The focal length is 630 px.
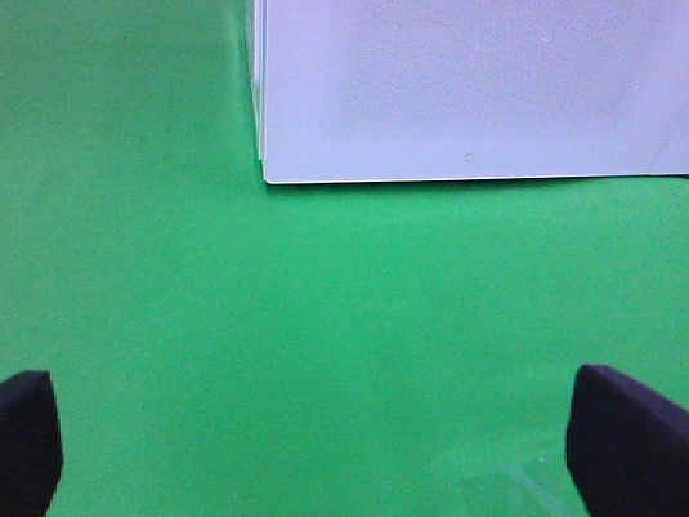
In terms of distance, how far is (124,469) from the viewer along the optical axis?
380mm

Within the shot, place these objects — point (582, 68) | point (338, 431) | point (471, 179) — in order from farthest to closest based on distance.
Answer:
point (471, 179) → point (582, 68) → point (338, 431)

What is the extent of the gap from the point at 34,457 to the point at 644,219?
0.557 metres

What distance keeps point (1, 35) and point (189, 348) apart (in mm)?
478

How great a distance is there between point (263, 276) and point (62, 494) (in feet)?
0.655

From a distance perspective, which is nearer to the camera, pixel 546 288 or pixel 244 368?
pixel 244 368

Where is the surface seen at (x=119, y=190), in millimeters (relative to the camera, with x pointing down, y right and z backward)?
(-59, -194, -539)

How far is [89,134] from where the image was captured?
58.4cm

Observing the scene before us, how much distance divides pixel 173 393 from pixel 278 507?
10.2 centimetres

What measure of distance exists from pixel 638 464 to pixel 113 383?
0.375m

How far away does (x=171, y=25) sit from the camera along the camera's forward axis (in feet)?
2.377

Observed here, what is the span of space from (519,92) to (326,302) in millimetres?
224

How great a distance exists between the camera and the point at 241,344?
445mm

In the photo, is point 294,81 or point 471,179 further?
point 471,179

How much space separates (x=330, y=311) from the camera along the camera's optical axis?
47.1 cm

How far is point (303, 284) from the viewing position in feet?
1.592

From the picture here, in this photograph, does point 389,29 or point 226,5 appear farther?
point 226,5

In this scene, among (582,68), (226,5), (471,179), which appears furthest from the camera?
(226,5)

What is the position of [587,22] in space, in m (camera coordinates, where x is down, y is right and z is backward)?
(-0.171, 0.176, -0.470)

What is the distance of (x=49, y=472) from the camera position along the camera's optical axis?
0.374 feet

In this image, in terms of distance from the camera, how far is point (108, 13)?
0.733 meters

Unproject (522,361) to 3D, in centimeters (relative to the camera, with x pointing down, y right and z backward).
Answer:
(7.2, 12.5, -45.6)

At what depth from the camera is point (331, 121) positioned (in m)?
0.495
